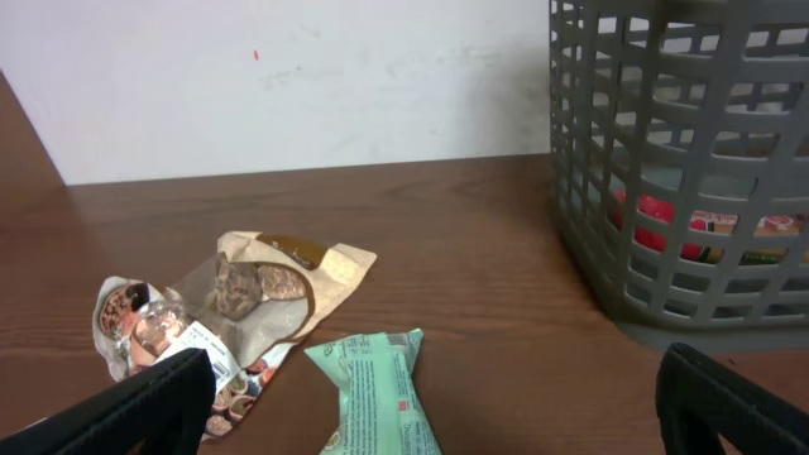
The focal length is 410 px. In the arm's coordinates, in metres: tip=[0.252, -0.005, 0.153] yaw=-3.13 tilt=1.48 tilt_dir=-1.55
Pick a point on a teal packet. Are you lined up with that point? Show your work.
Teal packet: at (367, 362)
Going straight down, the gripper lands: below the image
Gap right in the image ≈ -0.032 m
Gap up in the image ≈ 0.106 m
Image right, in the arm's axes = (cos(yaw), sin(yaw)) = (cos(-3.13), sin(-3.13)) = (-1.000, -0.012)
Image up, in the arm's axes = (-sin(yaw), cos(yaw)) = (0.012, -1.000)
Move = gap right × image right + gap up × image up = -0.032 × (-1.000, -0.012) + 0.106 × (0.012, -1.000) = (0.033, -0.106) m
Target = tip + move = (0.252, -0.005) + (0.033, -0.106) = (0.285, -0.111) m
Length of the move = √(0.033² + (-0.106)²) = 0.111 m
Lined up (within 0.02 m)? 0.111 ≥ 0.02, so no
